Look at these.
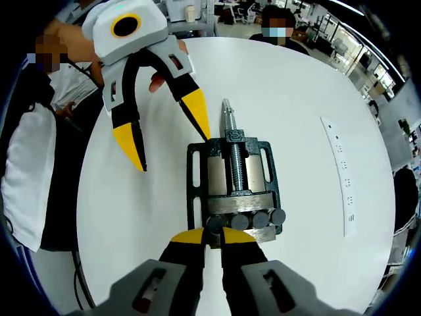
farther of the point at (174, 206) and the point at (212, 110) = The point at (212, 110)
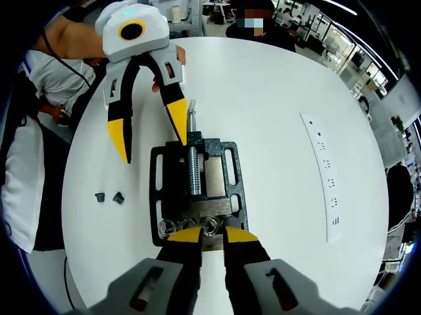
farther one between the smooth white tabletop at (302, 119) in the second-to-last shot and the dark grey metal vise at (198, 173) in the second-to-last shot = The smooth white tabletop
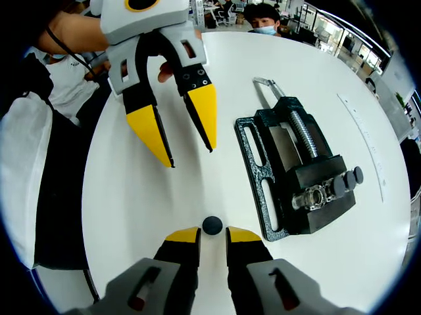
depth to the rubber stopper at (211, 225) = 0.12 m
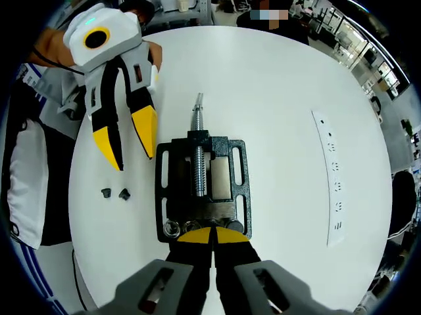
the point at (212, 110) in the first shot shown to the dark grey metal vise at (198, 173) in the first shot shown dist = 0.12 m
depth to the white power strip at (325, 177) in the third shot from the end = 0.22 m
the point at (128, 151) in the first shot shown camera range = 0.11 m
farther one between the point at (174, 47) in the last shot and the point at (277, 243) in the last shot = The point at (174, 47) in the last shot
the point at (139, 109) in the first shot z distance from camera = 0.26 m
